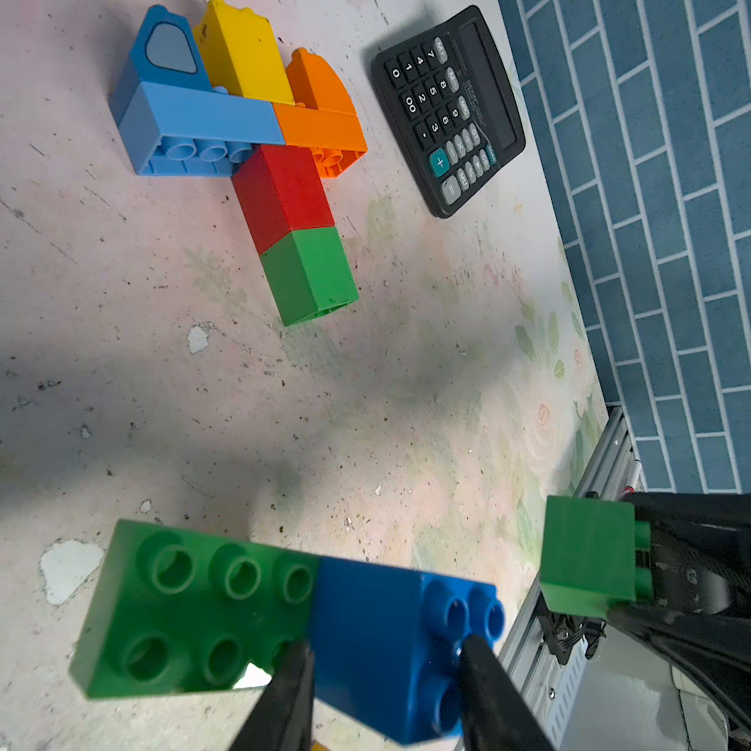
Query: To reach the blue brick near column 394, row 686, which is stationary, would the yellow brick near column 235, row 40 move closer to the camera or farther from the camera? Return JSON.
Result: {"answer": "closer"}
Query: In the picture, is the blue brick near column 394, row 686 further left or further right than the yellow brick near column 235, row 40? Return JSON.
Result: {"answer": "right"}
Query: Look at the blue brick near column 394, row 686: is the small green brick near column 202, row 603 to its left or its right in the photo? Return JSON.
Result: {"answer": "left"}
